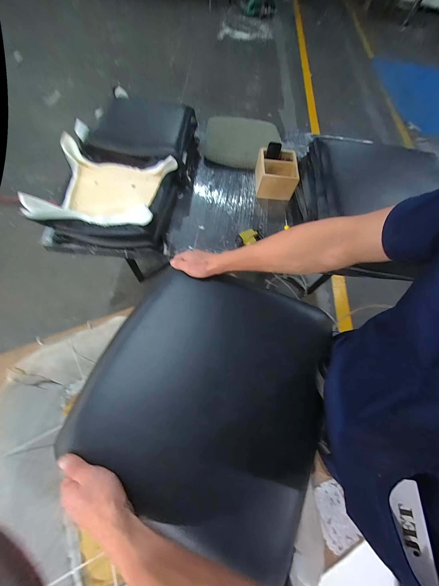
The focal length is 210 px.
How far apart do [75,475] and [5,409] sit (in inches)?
8.76

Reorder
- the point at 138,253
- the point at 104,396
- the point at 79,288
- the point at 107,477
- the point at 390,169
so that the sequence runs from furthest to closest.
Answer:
the point at 79,288, the point at 390,169, the point at 138,253, the point at 104,396, the point at 107,477

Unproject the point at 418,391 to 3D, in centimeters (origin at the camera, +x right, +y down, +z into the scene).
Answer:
(17.0, 8.4, 18.2)

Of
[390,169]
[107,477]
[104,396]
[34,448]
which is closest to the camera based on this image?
[107,477]

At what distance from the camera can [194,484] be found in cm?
32.0

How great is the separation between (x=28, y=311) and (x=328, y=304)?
2257mm

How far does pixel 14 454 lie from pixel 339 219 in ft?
2.226

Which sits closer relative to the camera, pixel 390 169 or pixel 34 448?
pixel 34 448

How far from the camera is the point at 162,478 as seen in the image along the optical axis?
12.60 inches

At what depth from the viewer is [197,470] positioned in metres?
0.325

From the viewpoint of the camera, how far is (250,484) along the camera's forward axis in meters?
0.329

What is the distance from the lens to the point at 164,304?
46.1 centimetres

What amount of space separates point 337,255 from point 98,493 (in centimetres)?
47.3

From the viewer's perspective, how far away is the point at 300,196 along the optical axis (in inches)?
43.30

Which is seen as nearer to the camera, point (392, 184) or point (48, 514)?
point (48, 514)

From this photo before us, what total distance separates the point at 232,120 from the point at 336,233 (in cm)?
152.4

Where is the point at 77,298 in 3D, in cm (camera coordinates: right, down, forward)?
(-107.8, 4.2, 161.0)

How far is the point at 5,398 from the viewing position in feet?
1.329

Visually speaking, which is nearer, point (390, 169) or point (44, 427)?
point (44, 427)

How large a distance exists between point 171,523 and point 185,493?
4.1 cm

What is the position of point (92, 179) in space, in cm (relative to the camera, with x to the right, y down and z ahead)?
(-59.4, -53.1, 99.3)

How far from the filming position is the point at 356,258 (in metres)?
0.308

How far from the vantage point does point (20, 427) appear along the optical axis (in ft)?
1.319
